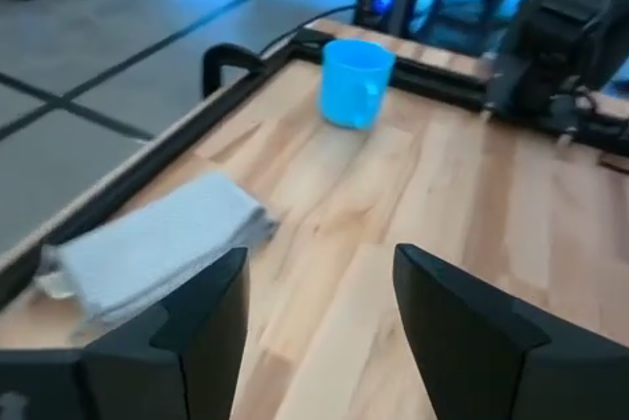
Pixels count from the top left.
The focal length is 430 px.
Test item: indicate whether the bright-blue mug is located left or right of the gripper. Right.
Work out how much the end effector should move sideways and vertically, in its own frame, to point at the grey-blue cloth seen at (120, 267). Left by 6 in, then down by 5 in.
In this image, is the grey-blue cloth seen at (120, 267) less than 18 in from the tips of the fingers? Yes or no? Yes.
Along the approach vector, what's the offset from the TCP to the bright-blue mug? 17 in.
